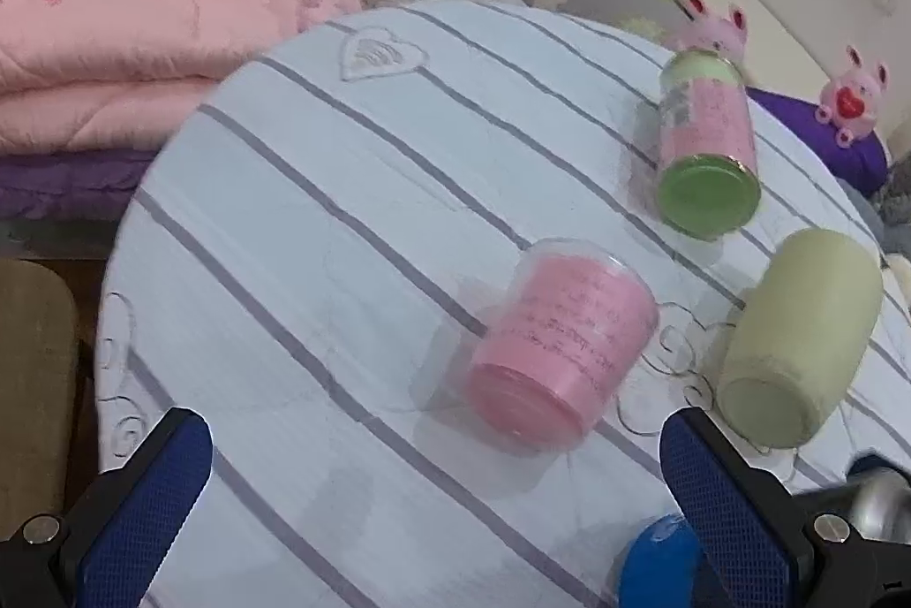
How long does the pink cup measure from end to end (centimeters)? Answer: 8.3 cm
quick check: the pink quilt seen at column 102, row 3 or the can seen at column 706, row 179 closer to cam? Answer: The can
